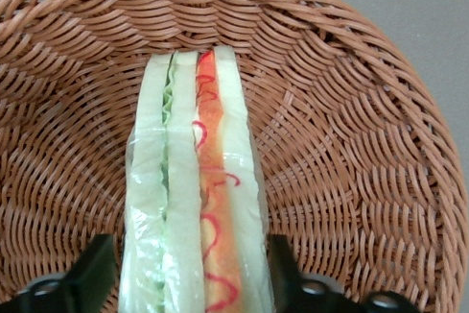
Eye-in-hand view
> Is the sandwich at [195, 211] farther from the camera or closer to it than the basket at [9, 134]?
Closer
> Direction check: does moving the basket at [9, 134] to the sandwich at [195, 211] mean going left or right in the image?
Right
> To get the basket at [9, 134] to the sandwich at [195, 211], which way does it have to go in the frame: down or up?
Down
